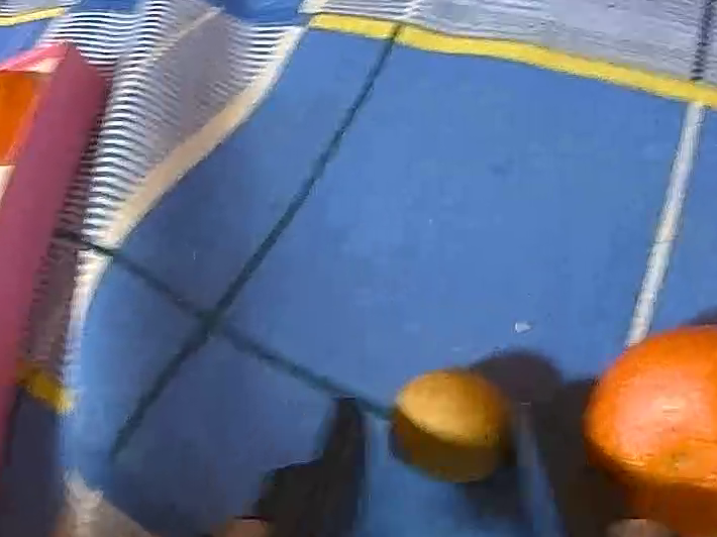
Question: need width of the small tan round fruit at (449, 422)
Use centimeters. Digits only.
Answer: 2.2

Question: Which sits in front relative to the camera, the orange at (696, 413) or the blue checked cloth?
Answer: orange

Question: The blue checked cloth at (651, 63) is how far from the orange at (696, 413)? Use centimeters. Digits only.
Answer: 11.1

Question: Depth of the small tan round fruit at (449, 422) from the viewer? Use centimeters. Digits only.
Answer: 11.3

